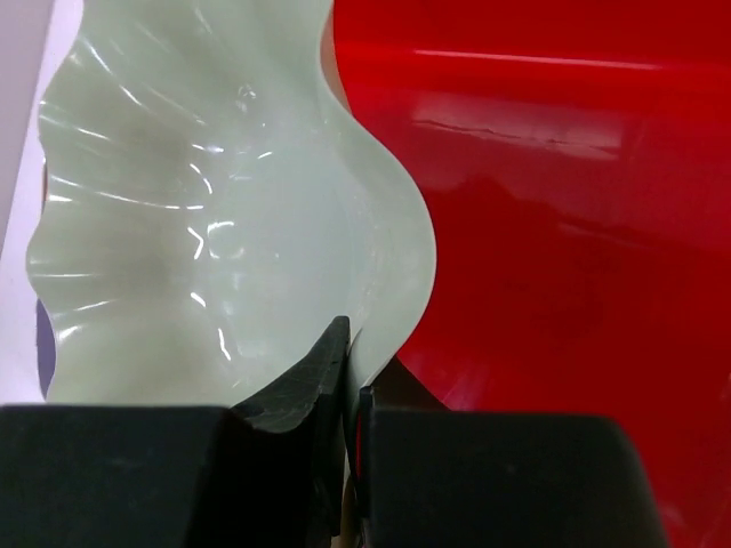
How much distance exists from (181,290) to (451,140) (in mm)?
176

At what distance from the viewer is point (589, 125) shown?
23.0 cm

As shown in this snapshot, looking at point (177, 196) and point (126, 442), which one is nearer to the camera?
point (126, 442)

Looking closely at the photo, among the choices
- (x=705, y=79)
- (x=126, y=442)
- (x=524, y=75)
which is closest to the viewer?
(x=126, y=442)

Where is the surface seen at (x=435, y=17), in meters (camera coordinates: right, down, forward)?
(0.033, -0.138, 0.243)

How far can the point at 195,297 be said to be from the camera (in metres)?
0.231

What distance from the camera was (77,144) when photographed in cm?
20.9

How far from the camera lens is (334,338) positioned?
0.120m

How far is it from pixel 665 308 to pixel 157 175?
0.836 ft

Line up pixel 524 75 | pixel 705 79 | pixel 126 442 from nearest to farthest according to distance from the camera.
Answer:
pixel 126 442
pixel 705 79
pixel 524 75

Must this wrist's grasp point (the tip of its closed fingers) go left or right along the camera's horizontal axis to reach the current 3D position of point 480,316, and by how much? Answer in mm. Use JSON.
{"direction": "right", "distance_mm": 65}

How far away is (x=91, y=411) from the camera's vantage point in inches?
1.32

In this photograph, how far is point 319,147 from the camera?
19.5cm

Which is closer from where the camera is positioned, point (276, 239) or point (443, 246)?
point (276, 239)

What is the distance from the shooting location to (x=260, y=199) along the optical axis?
0.212 metres

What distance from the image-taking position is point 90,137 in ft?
0.689

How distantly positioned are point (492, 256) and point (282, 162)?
0.125 meters

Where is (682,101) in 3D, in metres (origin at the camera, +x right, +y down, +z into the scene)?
(0.145, -0.080, 0.209)

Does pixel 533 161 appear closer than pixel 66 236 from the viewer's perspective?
No

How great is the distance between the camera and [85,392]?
0.671 feet

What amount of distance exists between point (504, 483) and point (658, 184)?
229 mm

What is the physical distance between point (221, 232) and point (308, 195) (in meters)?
0.056

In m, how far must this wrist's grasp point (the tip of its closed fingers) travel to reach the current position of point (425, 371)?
0.132

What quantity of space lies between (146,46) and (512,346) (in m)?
0.231

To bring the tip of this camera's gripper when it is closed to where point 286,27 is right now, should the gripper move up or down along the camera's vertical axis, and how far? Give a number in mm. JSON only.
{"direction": "up", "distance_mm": 119}

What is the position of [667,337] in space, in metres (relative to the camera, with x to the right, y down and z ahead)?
(0.136, 0.031, 0.207)

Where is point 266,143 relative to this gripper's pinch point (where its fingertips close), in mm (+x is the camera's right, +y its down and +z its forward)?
(-45, -79, 60)
